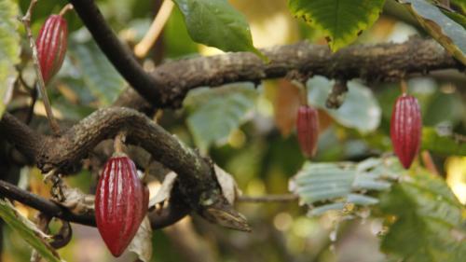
Question: 0.1 m: is the ripening cacao pod at 119,203 wider than that?
Answer: No.

Question: open gripper how much for the twig at 267,199?
Answer: 0.01 m.

Question: How wide is the leaf at 342,183, for grasping purposes?
Answer: 0.07 m.

Question: How far off is the leaf at 342,183 from the ripening cacao pod at 119,203?
Answer: 0.68 m.

Question: how long is the ripening cacao pod at 119,203
Answer: 0.12 m.

Question: Checking: how far is the leaf at 342,183 from my camera right now?
Answer: 1.97 m.

